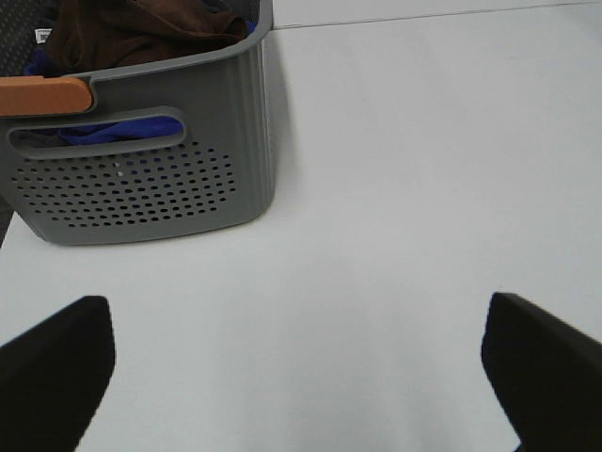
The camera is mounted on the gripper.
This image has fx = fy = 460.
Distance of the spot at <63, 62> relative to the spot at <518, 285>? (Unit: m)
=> approximately 0.497 metres
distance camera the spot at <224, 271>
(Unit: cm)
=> approximately 42.4 centimetres
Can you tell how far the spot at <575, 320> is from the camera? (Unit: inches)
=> approximately 14.9 inches
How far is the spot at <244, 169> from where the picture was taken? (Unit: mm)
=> approximately 395 millimetres
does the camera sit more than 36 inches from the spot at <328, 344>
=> no
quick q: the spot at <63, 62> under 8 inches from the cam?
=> no
